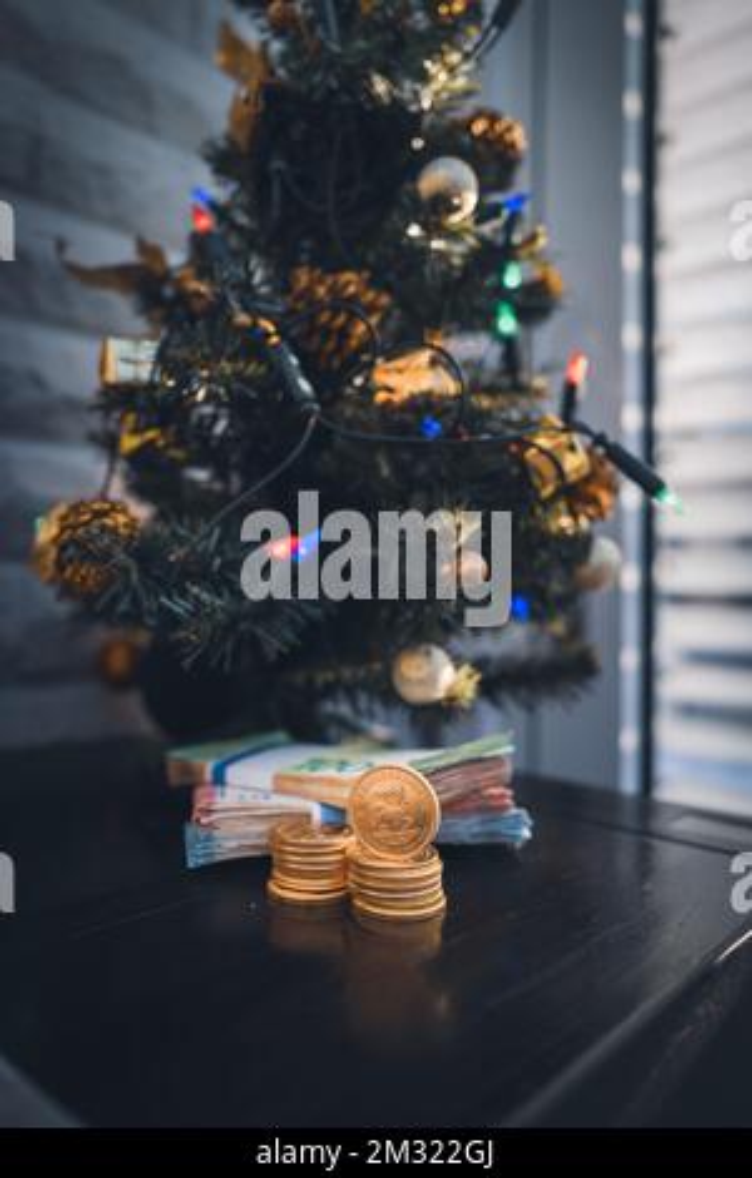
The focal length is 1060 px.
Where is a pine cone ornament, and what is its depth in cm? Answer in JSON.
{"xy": [83, 545], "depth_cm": 41.4}
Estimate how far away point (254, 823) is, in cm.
41.1
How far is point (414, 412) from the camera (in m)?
0.476
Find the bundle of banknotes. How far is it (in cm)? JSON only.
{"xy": [327, 788], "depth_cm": 41.1}
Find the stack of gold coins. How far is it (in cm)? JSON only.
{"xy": [394, 845], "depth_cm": 37.2}
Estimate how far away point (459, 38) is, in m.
0.495
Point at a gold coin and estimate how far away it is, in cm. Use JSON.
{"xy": [394, 810], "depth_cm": 37.3}
